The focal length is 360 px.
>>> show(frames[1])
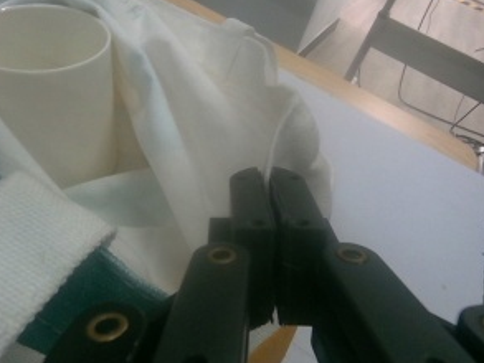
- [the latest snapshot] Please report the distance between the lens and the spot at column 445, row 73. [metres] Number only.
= 1.59
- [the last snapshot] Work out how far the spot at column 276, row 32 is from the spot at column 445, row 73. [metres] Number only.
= 0.79
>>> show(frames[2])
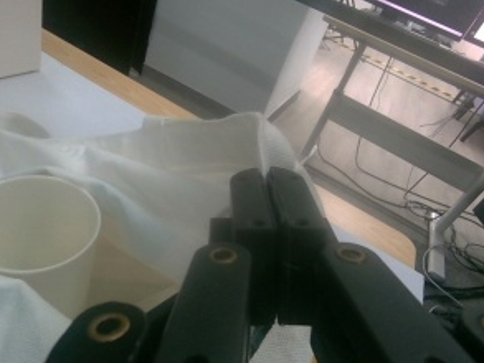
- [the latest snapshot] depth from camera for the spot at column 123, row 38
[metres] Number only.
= 1.86
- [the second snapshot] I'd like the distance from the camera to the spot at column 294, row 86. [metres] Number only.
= 2.28
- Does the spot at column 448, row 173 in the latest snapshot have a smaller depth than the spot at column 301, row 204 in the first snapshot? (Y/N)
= N.
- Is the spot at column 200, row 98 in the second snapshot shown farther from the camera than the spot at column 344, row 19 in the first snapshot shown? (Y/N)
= N.
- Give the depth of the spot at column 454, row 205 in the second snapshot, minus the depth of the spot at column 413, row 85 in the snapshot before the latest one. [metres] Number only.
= -0.36
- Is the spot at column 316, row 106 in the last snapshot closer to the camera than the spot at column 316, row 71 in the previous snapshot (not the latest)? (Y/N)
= N.
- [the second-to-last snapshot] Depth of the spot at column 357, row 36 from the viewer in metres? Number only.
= 2.39
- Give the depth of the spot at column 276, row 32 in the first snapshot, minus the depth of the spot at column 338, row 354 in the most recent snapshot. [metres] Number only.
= 1.70
